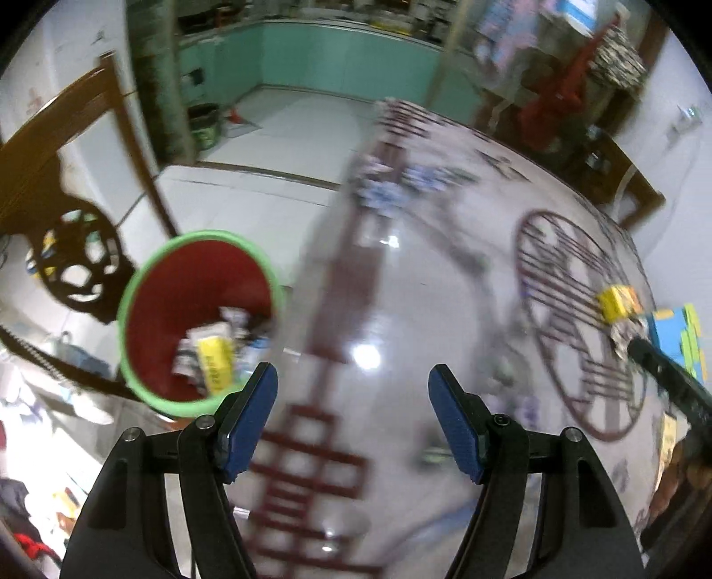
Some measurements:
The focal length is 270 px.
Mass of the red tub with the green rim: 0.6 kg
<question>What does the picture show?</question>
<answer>A black gripper with blue pads reaches over a shiny patterned table, with a red tub with a green rim to the left and a few small items at the table's right edge.</answer>
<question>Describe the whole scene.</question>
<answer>A gripper is held above a glossy table decorated with dark red lattice patterns and blue flowers. To the left are a carved wooden chair and a red tub with a green rim holding some packaging, on a pale tiled floor. Green cabinets stand in the background, and a few colorful packages and another gripper are at the right.</answer>
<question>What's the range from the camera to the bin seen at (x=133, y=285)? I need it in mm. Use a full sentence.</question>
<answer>The z-distance from the camera to the bin seen at (x=133, y=285) is 292 mm.</answer>
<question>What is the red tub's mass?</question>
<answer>The red tub has a mass of 0.6 kg.</answer>
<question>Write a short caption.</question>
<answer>A gripper over a shiny patterned table beside a green-rimmed red tub.</answer>
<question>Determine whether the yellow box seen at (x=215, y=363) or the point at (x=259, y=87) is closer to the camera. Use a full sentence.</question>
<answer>Of the yellow box seen at (x=215, y=363) and the point at (x=259, y=87), the one in front from the camera's view is the yellow box seen at (x=215, y=363).</answer>
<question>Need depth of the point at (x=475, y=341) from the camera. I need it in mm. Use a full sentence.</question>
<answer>In camera coordinates, the point at (x=475, y=341) has a depth of 249 mm.</answer>
